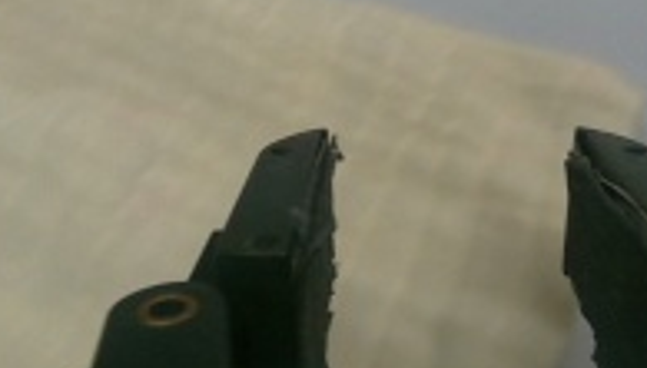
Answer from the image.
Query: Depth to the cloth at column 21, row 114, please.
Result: Around 0.174 m
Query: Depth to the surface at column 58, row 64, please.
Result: Around 0.179 m
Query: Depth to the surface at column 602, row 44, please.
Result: Around 0.154 m
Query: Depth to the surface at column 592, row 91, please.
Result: Around 0.149 m
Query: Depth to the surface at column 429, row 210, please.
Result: Around 0.143 m
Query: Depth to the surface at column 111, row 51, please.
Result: Around 0.179 m
